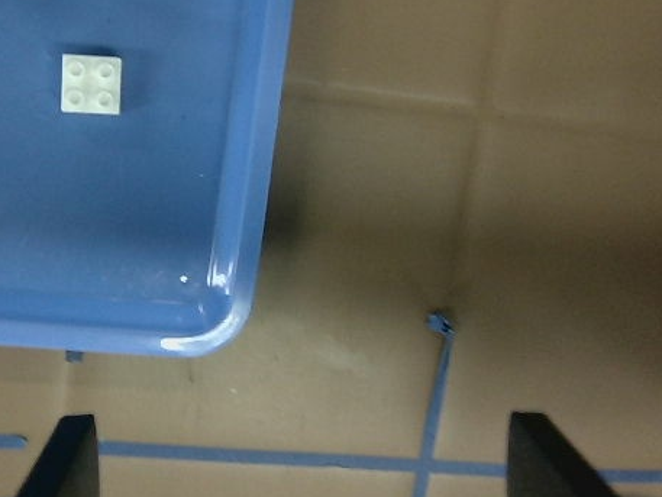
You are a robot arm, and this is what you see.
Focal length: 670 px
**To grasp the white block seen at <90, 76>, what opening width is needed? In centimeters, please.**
3.2

